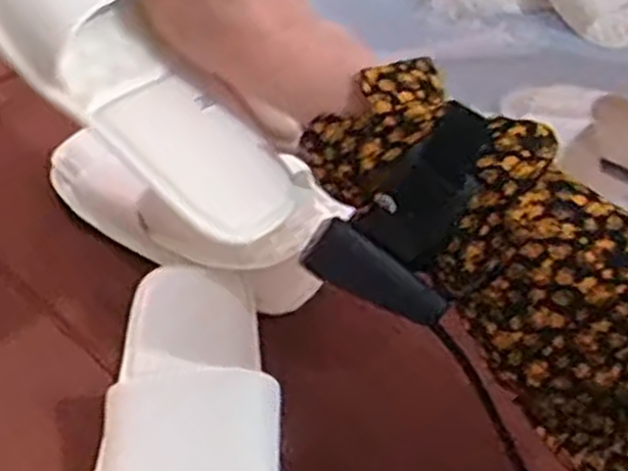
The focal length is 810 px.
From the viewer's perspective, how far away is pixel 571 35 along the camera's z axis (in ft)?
3.642

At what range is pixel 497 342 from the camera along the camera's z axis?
38.4 cm

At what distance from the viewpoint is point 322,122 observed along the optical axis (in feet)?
1.197

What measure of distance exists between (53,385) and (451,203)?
271mm

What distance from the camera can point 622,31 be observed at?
112.6 cm

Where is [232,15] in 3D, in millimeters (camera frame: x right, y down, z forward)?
(-37, -99, 358)

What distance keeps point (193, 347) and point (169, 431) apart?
91 millimetres

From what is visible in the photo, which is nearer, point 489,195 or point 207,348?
point 489,195

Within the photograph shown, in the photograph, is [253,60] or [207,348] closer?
[253,60]

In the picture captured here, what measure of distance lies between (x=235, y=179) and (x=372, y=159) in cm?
6.3

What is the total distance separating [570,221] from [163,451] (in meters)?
0.225

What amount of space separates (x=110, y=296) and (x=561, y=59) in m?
0.733

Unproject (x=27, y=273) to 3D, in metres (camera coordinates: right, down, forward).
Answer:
(-0.203, 0.027, 0.558)

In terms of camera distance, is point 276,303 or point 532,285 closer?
point 532,285

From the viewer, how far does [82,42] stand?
360mm

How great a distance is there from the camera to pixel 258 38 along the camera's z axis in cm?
36.3

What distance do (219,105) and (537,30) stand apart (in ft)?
2.703

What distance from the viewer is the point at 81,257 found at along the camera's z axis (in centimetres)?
56.9

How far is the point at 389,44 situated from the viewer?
1.081 m

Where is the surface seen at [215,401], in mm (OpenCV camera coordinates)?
(-52, 86, 422)

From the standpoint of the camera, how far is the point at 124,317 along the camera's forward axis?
1.721 ft
